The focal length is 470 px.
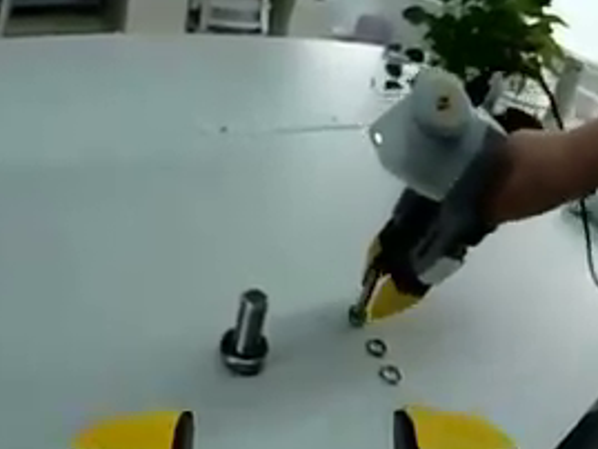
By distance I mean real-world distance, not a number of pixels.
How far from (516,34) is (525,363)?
0.874m

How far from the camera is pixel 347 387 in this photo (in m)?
0.353

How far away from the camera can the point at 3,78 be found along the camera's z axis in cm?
69.8

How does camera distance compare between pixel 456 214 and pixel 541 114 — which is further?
pixel 541 114

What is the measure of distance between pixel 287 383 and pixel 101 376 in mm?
140

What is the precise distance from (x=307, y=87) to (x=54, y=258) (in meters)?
0.671

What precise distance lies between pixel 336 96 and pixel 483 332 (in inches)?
24.23

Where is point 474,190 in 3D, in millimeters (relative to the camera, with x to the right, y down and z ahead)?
(121, -23, 308)

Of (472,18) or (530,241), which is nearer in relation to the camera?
(530,241)

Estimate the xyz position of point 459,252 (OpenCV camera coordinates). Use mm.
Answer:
(120, 21, 338)

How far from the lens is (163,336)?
1.165 feet

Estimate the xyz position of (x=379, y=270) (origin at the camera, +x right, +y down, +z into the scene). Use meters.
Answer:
(0.069, 0.040, 0.403)

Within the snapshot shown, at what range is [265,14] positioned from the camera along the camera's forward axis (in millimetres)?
3142

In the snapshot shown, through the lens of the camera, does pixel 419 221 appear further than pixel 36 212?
No

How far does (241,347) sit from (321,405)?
2.92 inches

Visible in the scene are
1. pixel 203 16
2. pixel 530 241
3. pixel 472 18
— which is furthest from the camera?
pixel 203 16

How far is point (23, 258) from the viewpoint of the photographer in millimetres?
381

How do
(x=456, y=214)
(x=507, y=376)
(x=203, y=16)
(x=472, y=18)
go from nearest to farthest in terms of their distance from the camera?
(x=456, y=214)
(x=507, y=376)
(x=472, y=18)
(x=203, y=16)

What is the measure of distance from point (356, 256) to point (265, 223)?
0.344 ft

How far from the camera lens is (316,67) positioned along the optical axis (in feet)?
3.502

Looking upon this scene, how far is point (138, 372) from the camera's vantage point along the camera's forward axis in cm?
32.2

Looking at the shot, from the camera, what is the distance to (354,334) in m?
0.402

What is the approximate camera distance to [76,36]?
3.162ft
